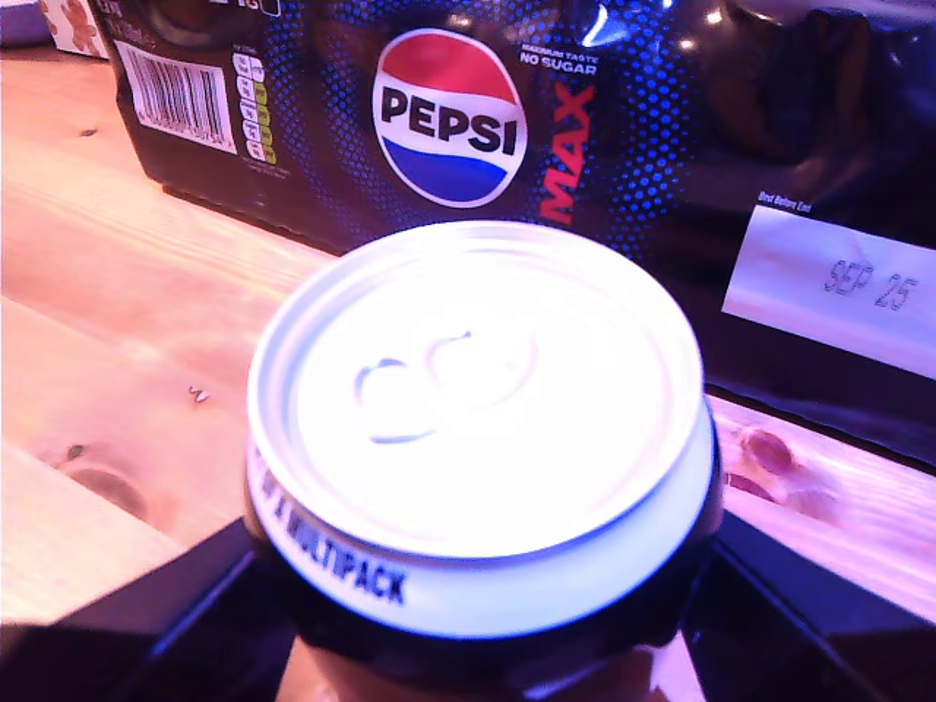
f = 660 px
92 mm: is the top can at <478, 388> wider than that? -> no
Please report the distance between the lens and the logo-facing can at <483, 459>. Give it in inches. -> 2.8 in
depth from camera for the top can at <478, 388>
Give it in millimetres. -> 80 mm
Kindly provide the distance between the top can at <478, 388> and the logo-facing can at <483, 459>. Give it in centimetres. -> 1.0 cm
